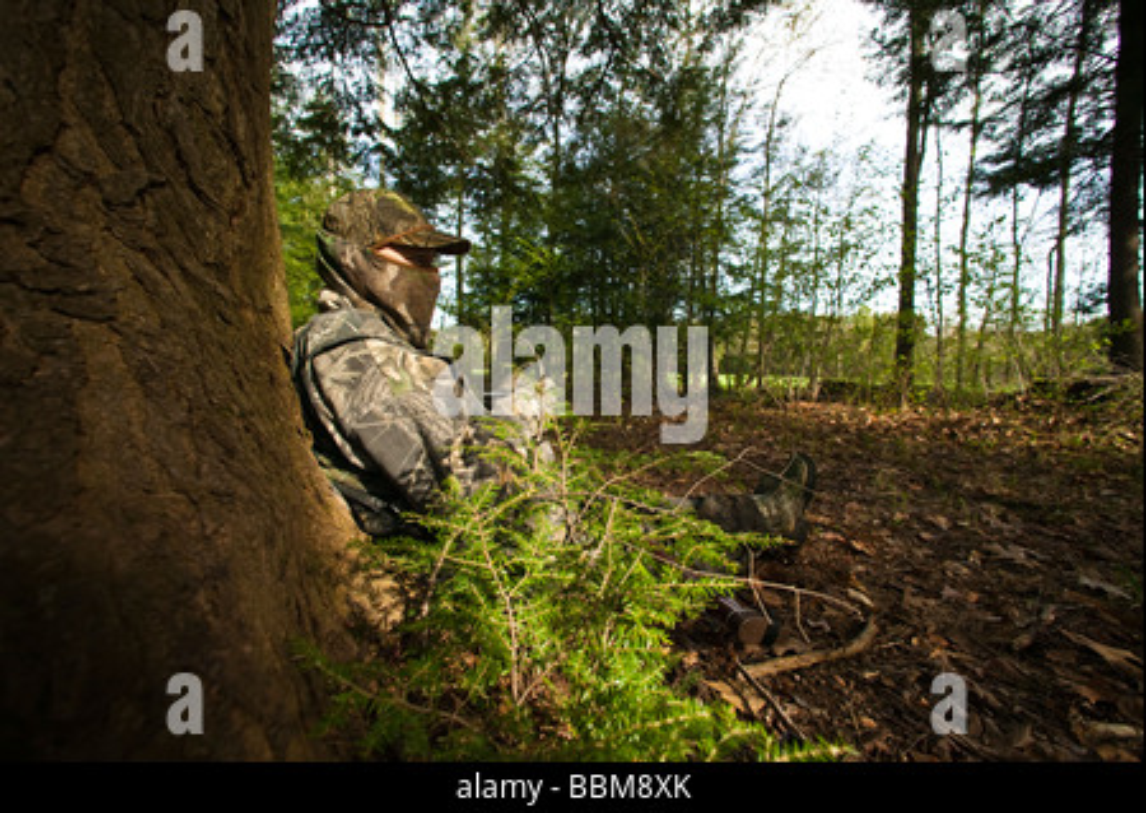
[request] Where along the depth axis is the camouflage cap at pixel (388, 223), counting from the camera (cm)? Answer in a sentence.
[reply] In camera coordinates, the camouflage cap at pixel (388, 223) has a depth of 106.2 centimetres.
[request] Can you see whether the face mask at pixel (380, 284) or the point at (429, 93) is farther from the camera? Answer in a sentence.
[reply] Of the two, the face mask at pixel (380, 284) and the point at (429, 93), the farther is the point at (429, 93).
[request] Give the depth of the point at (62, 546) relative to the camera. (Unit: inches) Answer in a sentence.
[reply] From the viewpoint of this photo, the point at (62, 546) is 12.9 inches away.
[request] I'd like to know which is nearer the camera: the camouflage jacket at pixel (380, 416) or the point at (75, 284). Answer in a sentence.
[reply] Between the camouflage jacket at pixel (380, 416) and the point at (75, 284), the one closer to the camera is the point at (75, 284).
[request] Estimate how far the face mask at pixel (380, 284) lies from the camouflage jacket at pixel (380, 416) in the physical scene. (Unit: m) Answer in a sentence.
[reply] The real-world distance between the camouflage jacket at pixel (380, 416) and the face mask at pixel (380, 284) is approximately 0.379 metres.
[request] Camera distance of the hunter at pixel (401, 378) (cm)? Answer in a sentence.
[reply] Looking through the camera, the hunter at pixel (401, 378) is about 83.1 centimetres away.
